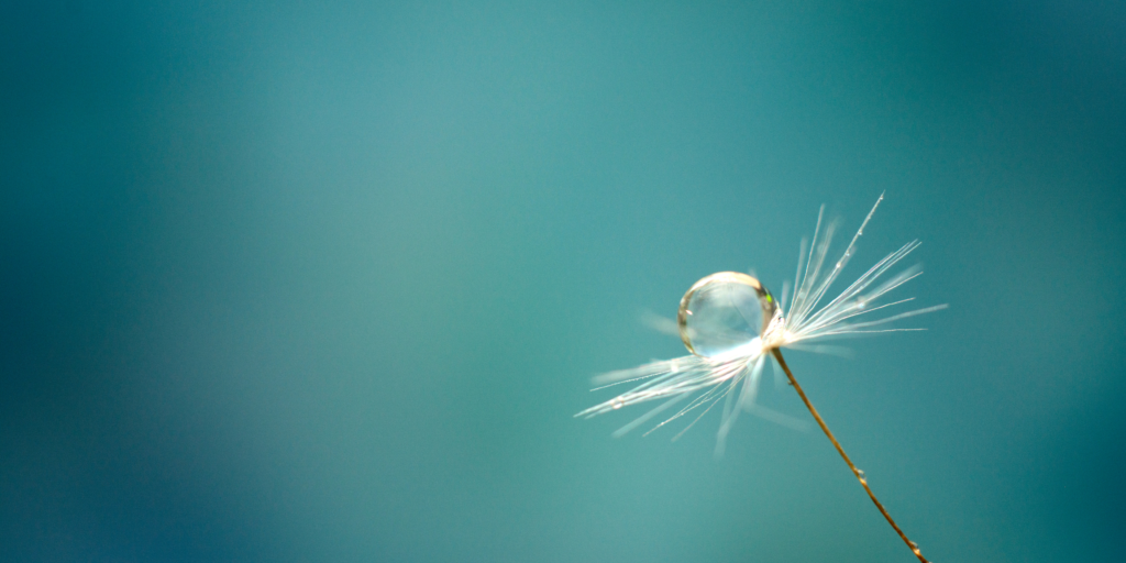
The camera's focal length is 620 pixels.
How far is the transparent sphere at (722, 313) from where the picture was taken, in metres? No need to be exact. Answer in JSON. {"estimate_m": 0.02}
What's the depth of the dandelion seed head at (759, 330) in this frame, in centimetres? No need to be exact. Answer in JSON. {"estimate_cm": 2}
